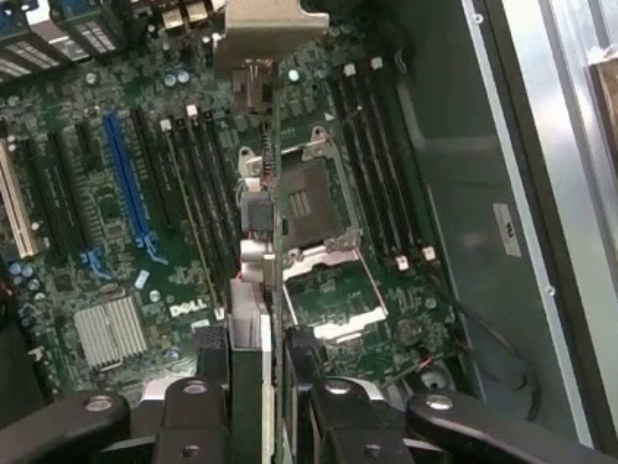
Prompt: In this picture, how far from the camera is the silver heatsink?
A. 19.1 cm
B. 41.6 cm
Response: B

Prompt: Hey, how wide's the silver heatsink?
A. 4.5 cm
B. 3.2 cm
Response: A

